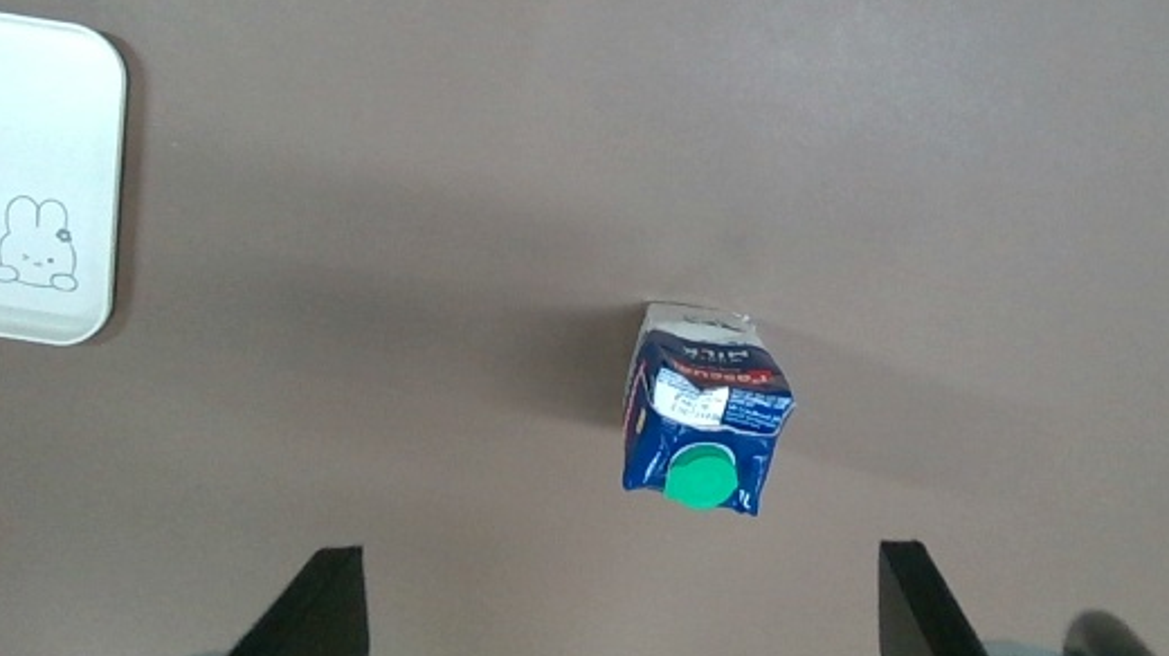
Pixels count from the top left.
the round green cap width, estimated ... 3.3 cm
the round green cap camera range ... 41.3 cm
